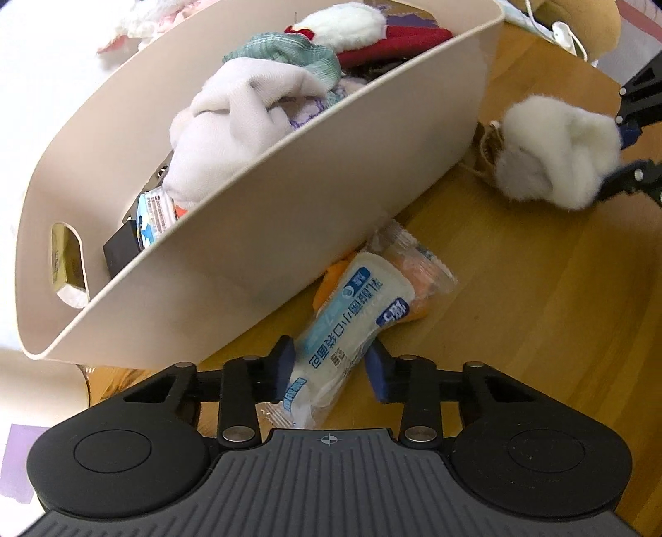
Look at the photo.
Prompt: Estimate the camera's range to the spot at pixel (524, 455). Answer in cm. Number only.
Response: 5.0

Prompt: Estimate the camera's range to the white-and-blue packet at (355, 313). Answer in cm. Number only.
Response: 14.7

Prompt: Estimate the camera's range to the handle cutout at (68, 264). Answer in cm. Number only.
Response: 15.0

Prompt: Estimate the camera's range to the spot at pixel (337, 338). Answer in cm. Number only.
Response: 14.8

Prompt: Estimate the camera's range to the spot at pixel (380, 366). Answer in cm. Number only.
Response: 11.3

